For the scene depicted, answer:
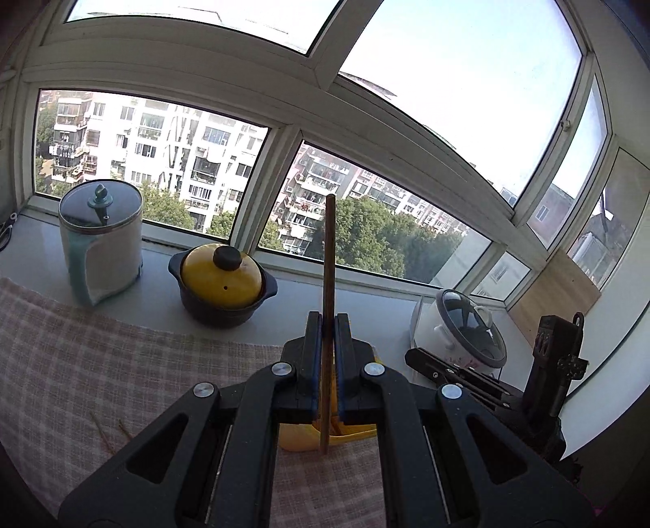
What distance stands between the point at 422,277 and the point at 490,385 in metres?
0.727

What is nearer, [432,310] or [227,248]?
[227,248]

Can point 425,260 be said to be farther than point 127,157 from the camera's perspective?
Yes

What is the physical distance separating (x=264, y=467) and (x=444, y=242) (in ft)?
2.805

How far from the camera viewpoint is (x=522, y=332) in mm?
1134

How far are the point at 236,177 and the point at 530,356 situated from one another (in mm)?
1572

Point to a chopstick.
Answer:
[328,252]

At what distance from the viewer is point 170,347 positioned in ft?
1.059

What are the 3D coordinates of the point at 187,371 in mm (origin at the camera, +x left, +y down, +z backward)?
(211, 175, -311)

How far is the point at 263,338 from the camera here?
0.438 metres

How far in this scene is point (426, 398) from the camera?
67 millimetres

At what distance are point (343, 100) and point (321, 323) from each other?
0.445m

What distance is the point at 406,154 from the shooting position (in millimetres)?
471

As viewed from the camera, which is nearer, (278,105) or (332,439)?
(332,439)

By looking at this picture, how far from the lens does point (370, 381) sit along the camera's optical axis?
73 mm

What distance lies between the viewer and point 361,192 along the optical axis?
1.914ft

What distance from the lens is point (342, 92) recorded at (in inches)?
15.94

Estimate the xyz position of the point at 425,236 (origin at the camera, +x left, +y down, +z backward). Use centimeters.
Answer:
(-30.9, -6.1, -73.7)
